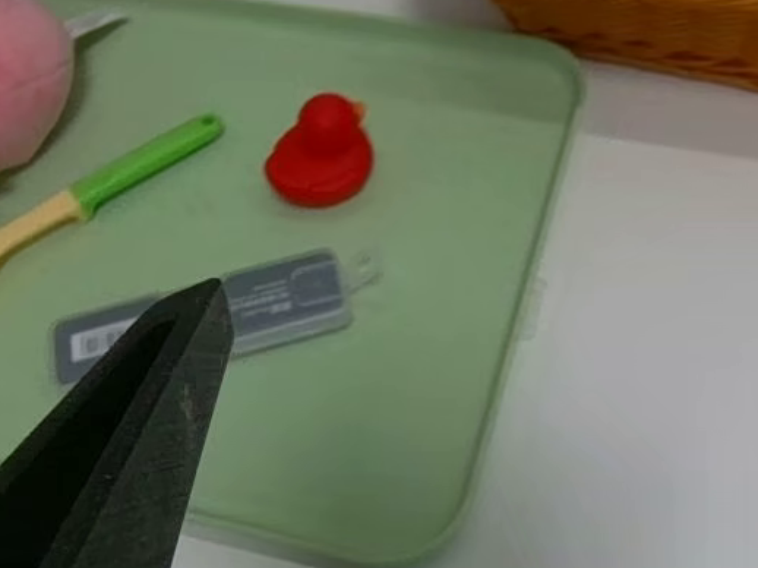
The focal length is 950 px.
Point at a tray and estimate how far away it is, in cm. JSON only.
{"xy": [354, 412], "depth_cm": 38.5}
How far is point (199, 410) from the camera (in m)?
0.11
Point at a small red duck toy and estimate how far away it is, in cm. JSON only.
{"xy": [321, 151], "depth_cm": 41.3}
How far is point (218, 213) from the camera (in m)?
0.44
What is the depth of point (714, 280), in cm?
40.5
